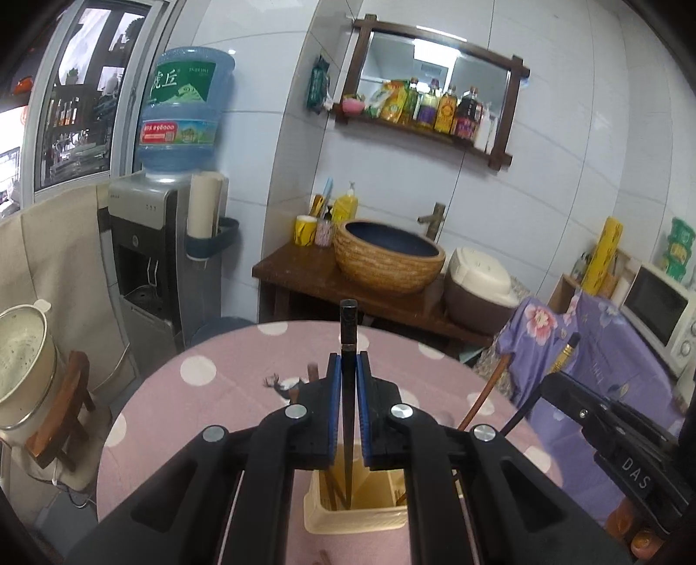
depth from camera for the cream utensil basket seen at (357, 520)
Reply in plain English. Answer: Estimated at 17.5 cm.
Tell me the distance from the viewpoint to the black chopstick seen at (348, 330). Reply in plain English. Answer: Looks like 11.4 cm.
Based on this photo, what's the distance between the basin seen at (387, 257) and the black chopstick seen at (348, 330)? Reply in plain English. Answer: I'd say 64.2 cm.
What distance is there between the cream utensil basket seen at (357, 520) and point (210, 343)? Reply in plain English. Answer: Somewhere around 42.2 cm.
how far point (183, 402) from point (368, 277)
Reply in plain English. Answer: ~59.6 cm
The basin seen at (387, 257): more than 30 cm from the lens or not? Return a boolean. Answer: true
